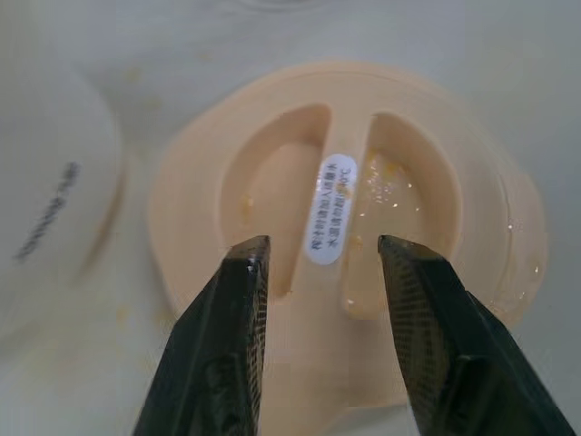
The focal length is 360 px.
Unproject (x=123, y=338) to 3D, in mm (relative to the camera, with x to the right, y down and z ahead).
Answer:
(-65, 46, 139)

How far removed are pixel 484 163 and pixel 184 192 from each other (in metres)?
0.105

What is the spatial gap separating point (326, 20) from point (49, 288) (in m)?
0.176

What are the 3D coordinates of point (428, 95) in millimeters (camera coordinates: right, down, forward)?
(51, -46, 133)

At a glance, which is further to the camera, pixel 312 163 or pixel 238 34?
pixel 238 34

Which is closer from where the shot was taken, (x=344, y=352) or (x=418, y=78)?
(x=344, y=352)

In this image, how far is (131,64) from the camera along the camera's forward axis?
18.7 cm

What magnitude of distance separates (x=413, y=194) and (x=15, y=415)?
0.168 meters

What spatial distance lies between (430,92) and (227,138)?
0.078 metres

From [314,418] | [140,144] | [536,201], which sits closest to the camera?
[314,418]

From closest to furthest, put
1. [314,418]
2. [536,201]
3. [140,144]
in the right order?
1. [314,418]
2. [536,201]
3. [140,144]

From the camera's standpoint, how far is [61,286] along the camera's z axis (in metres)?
0.140

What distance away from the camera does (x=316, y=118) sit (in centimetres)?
13.5

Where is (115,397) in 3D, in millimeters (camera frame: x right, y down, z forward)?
(-64, 66, 131)

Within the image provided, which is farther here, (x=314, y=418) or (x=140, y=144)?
(x=140, y=144)

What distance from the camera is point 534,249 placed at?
11.2cm

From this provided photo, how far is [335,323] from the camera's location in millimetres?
101

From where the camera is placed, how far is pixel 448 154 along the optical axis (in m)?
0.123

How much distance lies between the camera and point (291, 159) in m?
0.136

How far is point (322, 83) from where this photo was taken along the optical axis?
0.139 meters

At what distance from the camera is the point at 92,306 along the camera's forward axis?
145mm

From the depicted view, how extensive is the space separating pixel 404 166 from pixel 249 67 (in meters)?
0.096

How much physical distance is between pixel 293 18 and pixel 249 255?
0.482ft
